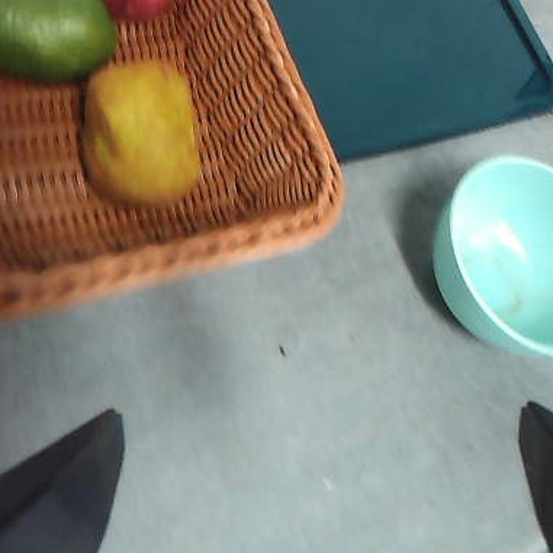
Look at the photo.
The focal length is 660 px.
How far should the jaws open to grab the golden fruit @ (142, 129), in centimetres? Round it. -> I'd say 5 cm.
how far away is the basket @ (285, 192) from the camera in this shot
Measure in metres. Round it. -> 0.35 m, roughly.
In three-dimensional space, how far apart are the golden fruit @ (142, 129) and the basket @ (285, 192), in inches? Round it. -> Somewhere around 3 in.
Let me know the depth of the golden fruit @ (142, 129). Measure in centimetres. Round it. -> 31 cm or so.
